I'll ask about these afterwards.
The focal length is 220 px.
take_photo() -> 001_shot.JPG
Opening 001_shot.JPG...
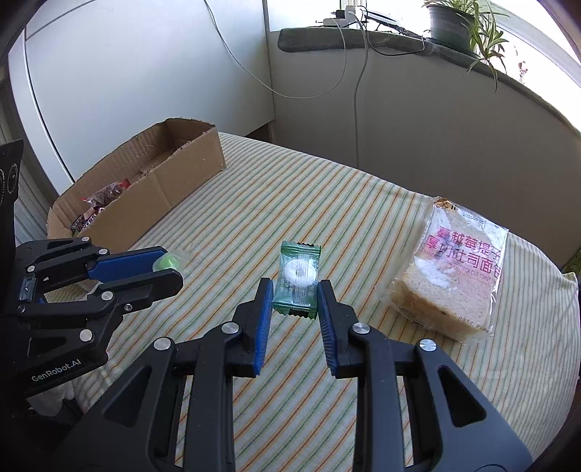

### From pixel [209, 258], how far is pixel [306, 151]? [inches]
24 in

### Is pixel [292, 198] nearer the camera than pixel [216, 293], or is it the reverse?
pixel [216, 293]

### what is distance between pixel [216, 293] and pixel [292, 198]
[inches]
5 in

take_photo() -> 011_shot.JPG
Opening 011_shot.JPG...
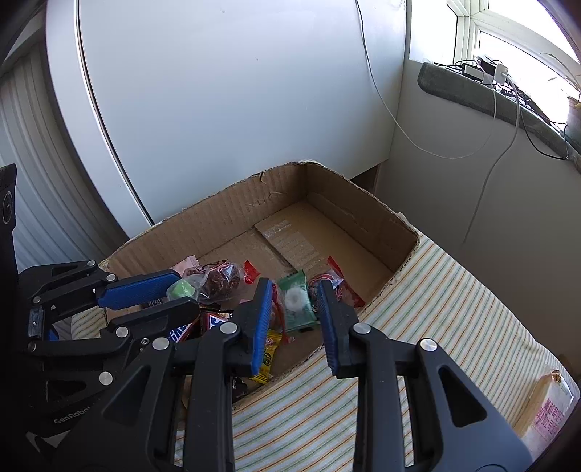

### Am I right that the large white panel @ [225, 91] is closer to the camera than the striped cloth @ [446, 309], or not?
no

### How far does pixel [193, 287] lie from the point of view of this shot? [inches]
5 in

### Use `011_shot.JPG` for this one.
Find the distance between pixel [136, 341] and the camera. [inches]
3 in

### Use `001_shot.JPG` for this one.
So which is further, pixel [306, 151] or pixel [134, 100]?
pixel [306, 151]

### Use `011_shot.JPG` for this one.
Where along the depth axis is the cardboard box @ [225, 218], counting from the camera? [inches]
9 in

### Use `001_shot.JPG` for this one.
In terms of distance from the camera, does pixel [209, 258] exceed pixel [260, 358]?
yes

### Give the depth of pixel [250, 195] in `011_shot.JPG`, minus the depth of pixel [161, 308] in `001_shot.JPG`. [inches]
3 in

